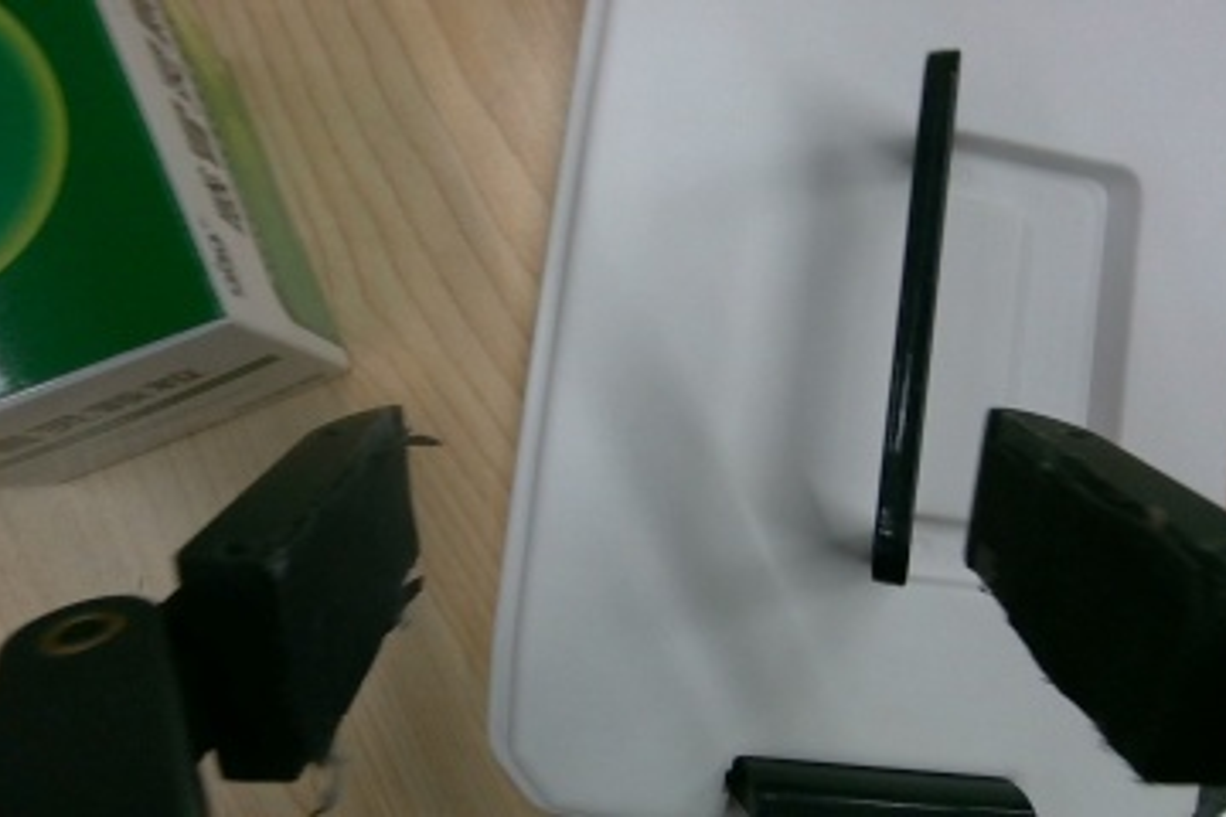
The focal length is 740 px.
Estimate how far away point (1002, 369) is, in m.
0.186
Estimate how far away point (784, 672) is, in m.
0.170
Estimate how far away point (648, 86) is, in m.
0.173
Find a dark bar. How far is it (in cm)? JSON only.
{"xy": [941, 66], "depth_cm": 14.4}
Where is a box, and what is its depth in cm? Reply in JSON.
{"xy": [120, 311], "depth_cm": 11.0}
